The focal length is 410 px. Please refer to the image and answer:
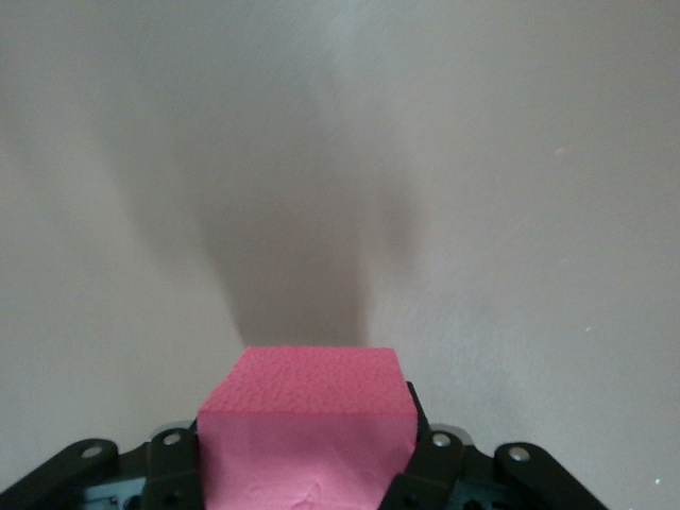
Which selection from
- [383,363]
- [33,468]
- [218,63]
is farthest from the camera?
[33,468]

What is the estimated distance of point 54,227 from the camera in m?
0.216

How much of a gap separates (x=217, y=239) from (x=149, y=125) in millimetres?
65

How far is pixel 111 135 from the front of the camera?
8.07 inches

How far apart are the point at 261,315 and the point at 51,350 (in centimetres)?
12.5

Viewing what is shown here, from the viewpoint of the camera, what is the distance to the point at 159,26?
195 millimetres

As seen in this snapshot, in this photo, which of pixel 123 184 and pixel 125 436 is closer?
pixel 123 184

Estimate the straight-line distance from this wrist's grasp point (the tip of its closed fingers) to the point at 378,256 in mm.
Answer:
83

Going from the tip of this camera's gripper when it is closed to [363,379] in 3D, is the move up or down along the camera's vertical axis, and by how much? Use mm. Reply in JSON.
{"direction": "up", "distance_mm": 23}

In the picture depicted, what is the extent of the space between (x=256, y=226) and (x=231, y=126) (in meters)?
0.050

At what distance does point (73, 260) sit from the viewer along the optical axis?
0.720ft

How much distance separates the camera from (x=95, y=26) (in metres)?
0.196

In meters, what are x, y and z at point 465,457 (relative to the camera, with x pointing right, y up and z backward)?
(0.033, -0.054, -0.112)

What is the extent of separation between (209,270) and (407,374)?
11.8 cm

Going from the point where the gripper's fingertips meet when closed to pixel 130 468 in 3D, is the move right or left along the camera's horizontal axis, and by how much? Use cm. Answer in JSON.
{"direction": "left", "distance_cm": 4.6}

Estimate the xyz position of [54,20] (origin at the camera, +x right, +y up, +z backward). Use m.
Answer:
(-0.139, 0.115, -0.197)

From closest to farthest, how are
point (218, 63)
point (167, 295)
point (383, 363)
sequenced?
1. point (383, 363)
2. point (218, 63)
3. point (167, 295)

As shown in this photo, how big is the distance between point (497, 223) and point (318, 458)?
0.142 metres

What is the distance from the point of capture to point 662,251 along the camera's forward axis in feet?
0.654

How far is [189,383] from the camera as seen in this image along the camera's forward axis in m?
0.229

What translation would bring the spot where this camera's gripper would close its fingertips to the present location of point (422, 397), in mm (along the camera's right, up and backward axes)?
(53, -12, -57)

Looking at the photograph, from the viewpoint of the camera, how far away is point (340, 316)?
0.709ft

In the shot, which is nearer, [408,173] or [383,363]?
[383,363]

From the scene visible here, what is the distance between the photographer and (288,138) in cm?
20.1

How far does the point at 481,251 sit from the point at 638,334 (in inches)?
3.60

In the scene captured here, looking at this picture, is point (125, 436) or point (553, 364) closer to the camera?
point (553, 364)

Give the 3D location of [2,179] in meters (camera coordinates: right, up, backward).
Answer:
(-0.177, 0.042, -0.212)
